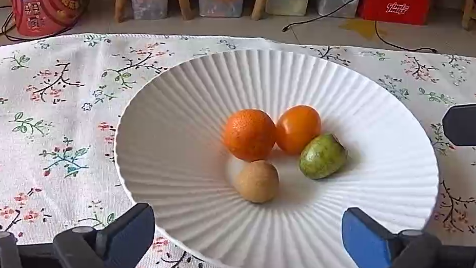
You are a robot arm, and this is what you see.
How much jaw opening does the green fruit at (324,156) require? A rough figure will do. -> 0.03 m
I want to know how far the white ribbed plate is from the camera. A rough figure will do. -> 0.24 m
Say the depth of the big orange at (250,132). A rough figure will do. -> 0.26 m
Give the depth of the green fruit at (324,156) relative to the camera. A rough figure will do. -> 0.25 m
Determine the distance from the big orange at (250,132) to the white ribbed plate at (176,165). A rough figure will do. -> 0.05 m
